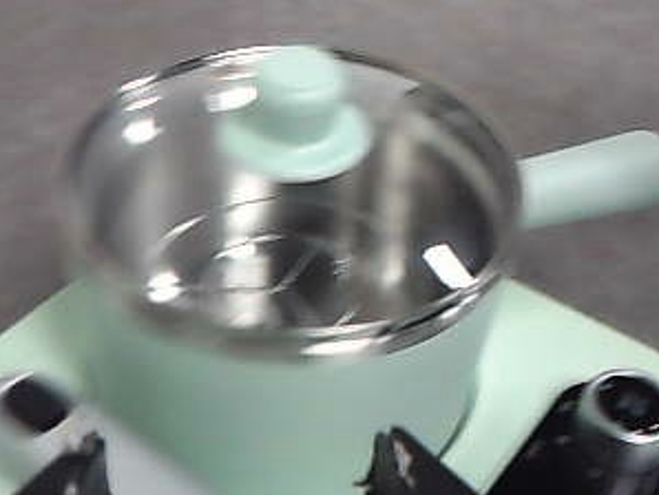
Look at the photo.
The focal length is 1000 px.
**Question:** Order the surface at <231, 423> and the surface at <144, 171> by distance to the camera: which is closest? Use a full sentence.
**Answer:** Between the surface at <231, 423> and the surface at <144, 171>, the one that comes first in depth is the surface at <231, 423>.

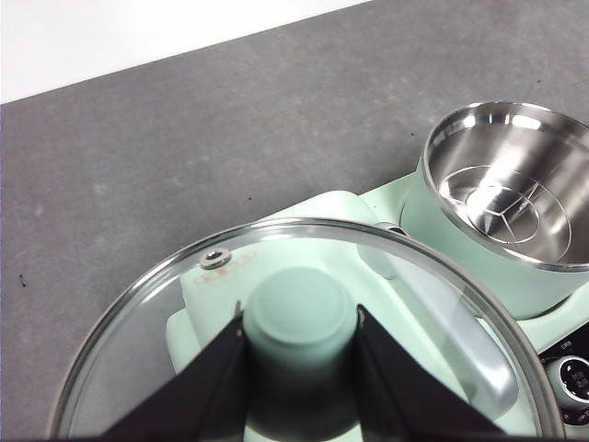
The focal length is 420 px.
**Question:** Order the surface at <240, 207> and the surface at <456, 45> by distance to the camera: which is closest? Use a full sentence.
**Answer:** Between the surface at <240, 207> and the surface at <456, 45>, the one that comes first in depth is the surface at <240, 207>.

